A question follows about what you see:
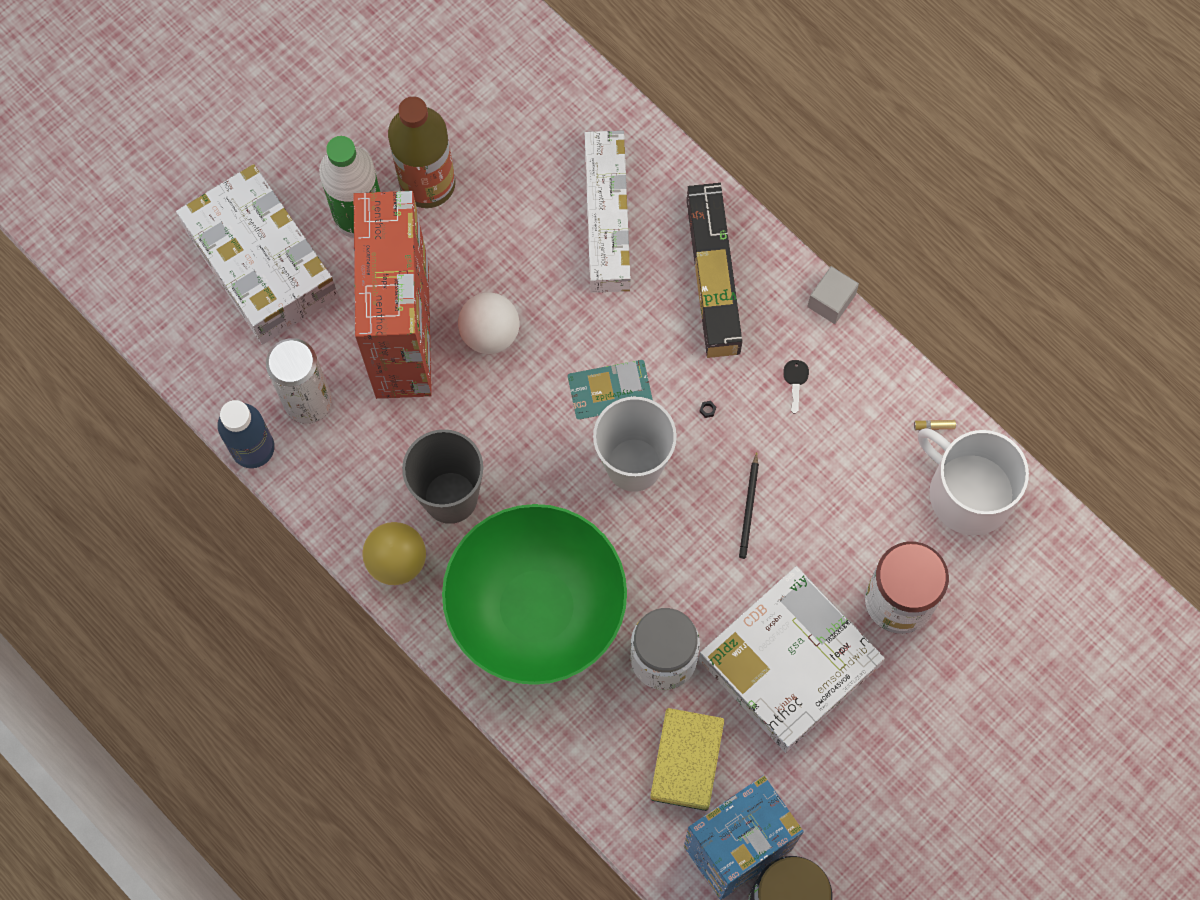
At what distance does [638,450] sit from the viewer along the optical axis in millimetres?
2373

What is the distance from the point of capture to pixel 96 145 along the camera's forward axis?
248.8 cm

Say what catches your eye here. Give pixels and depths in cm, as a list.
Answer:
- bottle (346, 179): 232.0 cm
- block (833, 295): 238.7 cm

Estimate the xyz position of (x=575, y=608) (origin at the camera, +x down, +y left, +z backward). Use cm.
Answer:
(16.8, 2.6, -232.3)

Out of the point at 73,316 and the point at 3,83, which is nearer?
the point at 3,83

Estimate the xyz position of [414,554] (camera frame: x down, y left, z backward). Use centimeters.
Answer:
(10.9, 19.3, -228.8)

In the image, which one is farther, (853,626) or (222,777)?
(222,777)

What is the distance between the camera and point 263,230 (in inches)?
94.05

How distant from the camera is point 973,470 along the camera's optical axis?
2.364 meters

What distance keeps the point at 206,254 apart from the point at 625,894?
111.9cm

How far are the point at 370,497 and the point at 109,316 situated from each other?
361 millimetres

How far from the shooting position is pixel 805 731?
2.248 m

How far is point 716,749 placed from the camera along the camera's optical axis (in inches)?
88.88

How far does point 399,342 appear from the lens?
7.309 feet

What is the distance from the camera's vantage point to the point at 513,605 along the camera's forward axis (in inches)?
91.52

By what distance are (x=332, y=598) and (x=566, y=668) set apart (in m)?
0.908

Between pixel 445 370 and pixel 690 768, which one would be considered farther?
pixel 445 370

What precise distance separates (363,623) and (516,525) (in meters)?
0.842
